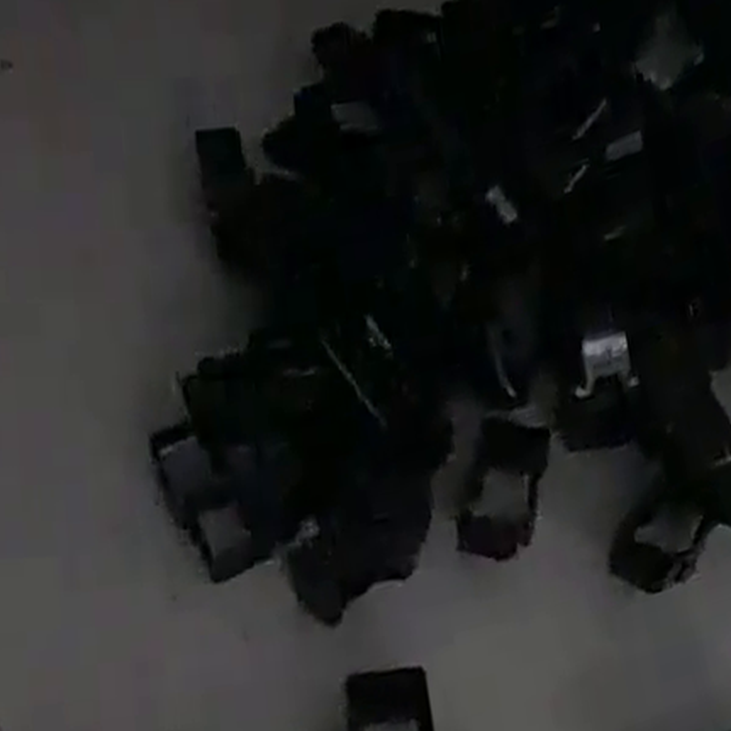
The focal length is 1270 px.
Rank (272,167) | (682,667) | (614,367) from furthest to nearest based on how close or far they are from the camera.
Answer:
(272,167) → (614,367) → (682,667)

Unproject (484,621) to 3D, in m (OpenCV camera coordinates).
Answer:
(0.034, 0.073, 0.360)

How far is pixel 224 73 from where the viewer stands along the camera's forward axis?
628 millimetres

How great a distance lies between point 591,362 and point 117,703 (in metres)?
0.168

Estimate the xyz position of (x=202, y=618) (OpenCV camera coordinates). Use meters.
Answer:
(-0.047, 0.073, 0.371)

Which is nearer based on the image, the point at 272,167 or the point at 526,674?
the point at 526,674

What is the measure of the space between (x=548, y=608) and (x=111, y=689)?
125 mm

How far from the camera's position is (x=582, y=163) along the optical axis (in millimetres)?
412

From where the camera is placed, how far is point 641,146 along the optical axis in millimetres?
415

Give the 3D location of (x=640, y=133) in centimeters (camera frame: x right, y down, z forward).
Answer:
(9.1, -7.7, 41.5)

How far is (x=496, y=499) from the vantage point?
1.261 ft

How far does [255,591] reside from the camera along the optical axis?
373 mm

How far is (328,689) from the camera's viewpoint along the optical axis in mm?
348

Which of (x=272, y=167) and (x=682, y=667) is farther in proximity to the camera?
(x=272, y=167)

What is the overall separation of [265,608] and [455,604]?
55mm

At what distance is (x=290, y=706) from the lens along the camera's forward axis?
349mm

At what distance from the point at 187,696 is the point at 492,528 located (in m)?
0.100

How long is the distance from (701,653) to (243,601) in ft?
0.432

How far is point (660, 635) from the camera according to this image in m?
0.352

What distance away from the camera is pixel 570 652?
352mm

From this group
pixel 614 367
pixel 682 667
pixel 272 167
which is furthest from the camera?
pixel 272 167

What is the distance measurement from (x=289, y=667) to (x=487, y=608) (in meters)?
0.059
